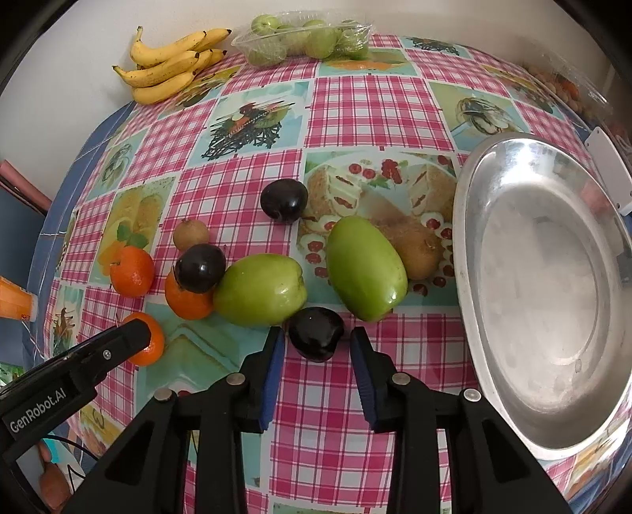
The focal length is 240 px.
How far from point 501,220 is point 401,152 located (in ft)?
0.298

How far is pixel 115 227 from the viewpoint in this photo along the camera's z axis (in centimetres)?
20.0

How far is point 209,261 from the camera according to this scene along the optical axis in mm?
109

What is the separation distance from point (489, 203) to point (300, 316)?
0.147 metres

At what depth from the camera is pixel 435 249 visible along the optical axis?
0.375 feet

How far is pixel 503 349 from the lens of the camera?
10.8cm

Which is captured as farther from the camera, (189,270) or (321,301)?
(321,301)

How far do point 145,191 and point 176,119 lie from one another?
0.126 m

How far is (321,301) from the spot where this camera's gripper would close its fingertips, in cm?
2.2

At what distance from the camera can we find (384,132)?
0.171 metres

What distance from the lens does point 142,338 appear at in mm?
116

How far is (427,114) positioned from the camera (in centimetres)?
17.1

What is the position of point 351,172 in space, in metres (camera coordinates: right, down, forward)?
(0.026, -0.071, 0.162)

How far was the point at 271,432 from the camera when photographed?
11.7 cm

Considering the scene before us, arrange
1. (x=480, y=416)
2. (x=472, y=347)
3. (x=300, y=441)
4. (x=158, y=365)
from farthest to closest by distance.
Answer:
1. (x=158, y=365)
2. (x=300, y=441)
3. (x=472, y=347)
4. (x=480, y=416)

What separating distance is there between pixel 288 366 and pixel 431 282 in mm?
96

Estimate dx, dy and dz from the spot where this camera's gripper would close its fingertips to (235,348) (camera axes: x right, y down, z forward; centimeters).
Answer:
(-5.0, 1.0, 0.9)

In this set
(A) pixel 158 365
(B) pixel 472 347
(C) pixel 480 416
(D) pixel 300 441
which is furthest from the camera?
(A) pixel 158 365

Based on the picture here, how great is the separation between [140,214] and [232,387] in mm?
216

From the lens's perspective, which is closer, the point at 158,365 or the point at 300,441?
the point at 300,441

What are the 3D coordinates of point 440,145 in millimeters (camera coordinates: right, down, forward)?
(102, -102, 158)

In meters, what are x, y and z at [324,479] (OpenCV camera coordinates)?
(0.006, 0.121, 0.103)

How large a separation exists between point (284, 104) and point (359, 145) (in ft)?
0.339

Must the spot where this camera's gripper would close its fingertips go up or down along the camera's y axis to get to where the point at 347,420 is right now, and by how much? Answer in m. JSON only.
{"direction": "down", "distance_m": 0.045}

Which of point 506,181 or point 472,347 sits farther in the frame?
point 506,181

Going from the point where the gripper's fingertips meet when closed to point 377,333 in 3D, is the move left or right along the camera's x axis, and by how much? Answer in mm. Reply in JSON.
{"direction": "right", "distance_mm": 34}

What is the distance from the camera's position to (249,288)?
112mm
